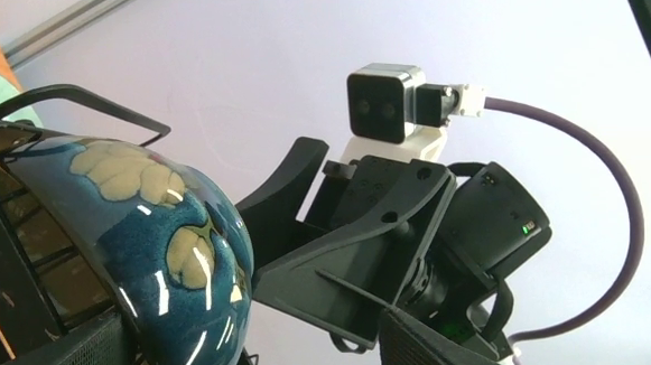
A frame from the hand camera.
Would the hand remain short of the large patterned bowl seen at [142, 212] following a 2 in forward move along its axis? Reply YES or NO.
NO.

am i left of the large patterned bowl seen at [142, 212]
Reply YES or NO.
NO.

